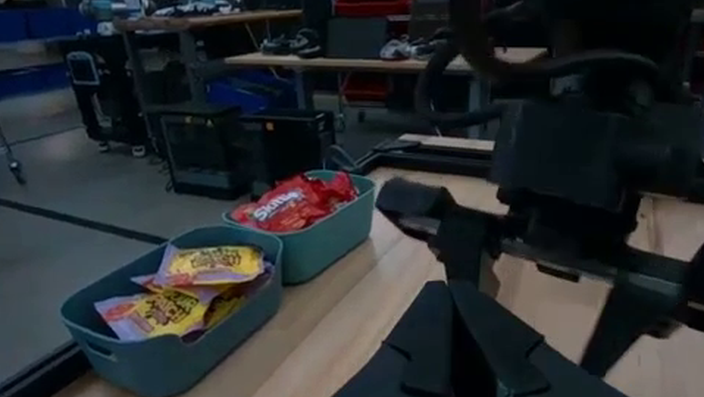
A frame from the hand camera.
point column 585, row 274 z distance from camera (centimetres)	19.4
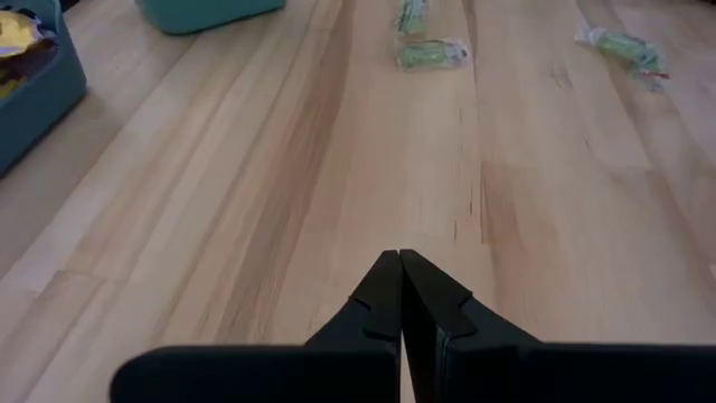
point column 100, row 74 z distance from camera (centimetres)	28.6
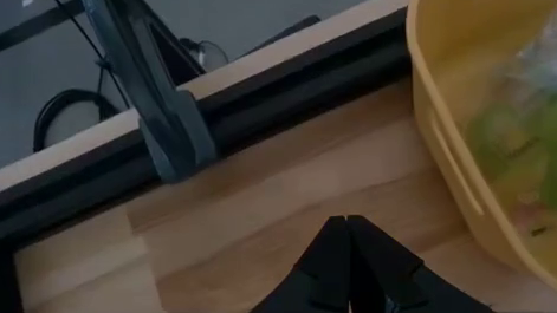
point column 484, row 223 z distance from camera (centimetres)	10.6
